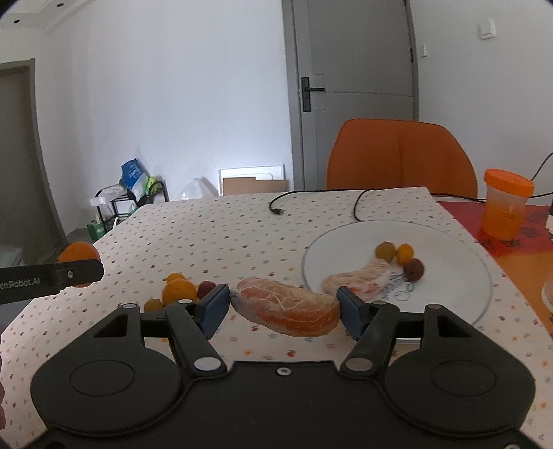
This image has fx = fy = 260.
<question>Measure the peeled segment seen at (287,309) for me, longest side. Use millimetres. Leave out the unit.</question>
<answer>53</answer>
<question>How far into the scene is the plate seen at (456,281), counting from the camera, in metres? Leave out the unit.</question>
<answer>0.24</answer>
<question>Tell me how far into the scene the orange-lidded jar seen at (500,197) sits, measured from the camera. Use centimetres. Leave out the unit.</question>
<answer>31</answer>
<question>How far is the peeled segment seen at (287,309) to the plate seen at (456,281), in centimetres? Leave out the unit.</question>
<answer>23</answer>
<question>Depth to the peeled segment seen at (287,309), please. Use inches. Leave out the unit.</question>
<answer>5</answer>
